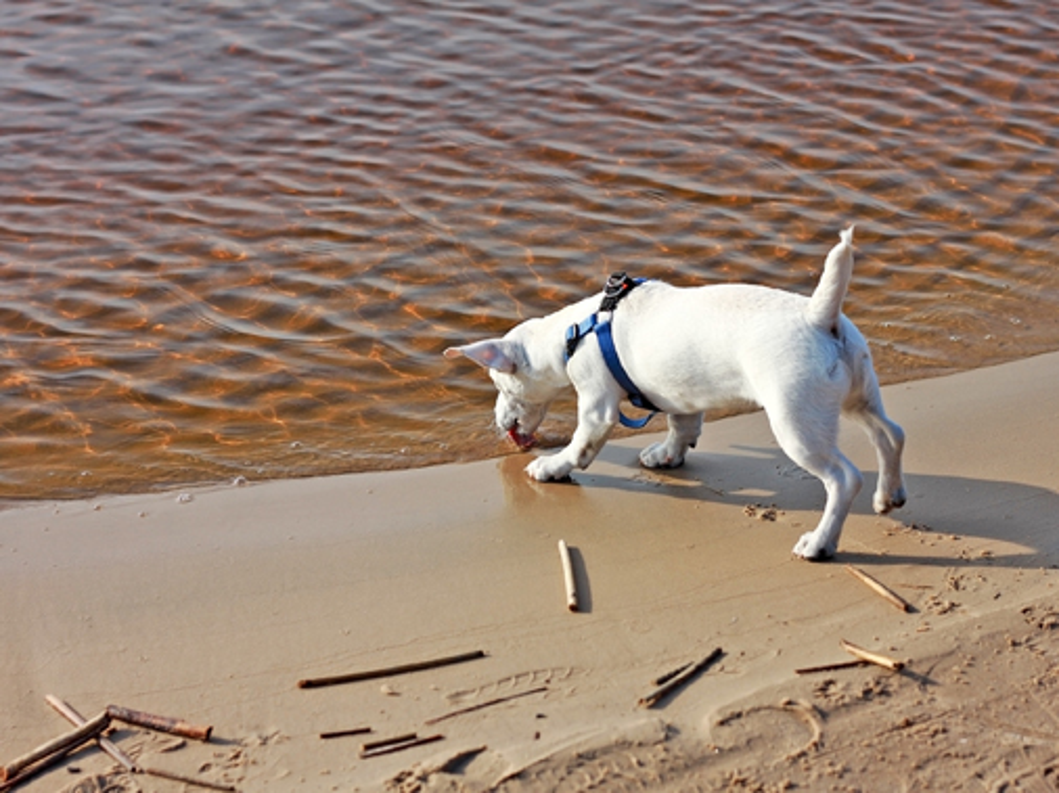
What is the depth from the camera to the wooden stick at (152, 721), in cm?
401.4
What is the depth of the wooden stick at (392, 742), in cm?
388.7
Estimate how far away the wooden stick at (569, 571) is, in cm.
496.9
